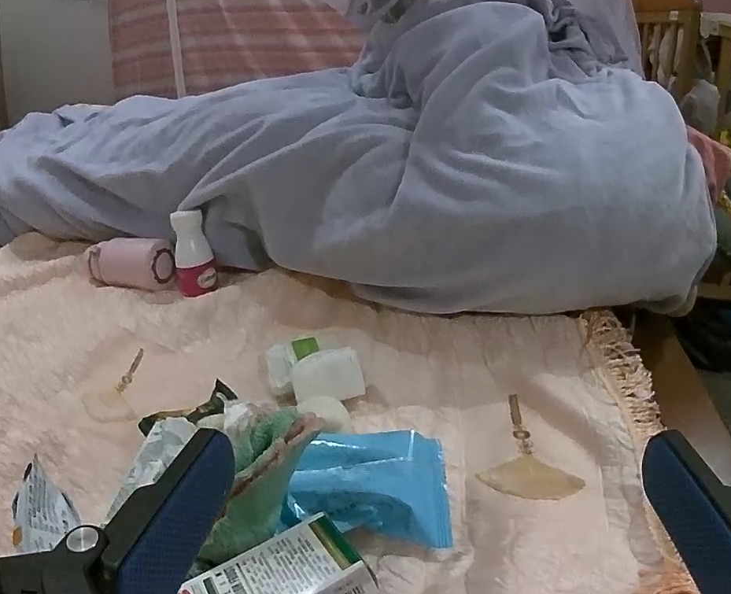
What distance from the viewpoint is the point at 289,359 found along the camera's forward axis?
1.428 ft

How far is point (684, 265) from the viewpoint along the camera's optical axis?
1.205 ft

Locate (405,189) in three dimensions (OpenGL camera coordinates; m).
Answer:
(0.033, 0.091, -0.404)

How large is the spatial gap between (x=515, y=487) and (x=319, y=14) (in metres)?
1.48

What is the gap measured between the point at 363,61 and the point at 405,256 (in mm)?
397

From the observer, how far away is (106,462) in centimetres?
36.5

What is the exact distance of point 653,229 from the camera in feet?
1.15

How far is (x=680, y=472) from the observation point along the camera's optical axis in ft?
0.25

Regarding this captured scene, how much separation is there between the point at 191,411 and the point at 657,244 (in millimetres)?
435

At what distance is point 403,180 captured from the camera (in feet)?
1.36

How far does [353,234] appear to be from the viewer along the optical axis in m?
0.44

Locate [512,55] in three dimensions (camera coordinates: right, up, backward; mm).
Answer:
(140, 241, -424)

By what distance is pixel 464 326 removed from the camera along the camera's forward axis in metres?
0.44

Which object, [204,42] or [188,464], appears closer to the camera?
[188,464]

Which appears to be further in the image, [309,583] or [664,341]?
[664,341]

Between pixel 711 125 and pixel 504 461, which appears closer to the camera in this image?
pixel 504 461

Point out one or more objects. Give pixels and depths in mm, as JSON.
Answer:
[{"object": "white carton", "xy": [277, 592], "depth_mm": 215}]

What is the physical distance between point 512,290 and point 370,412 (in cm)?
15.9
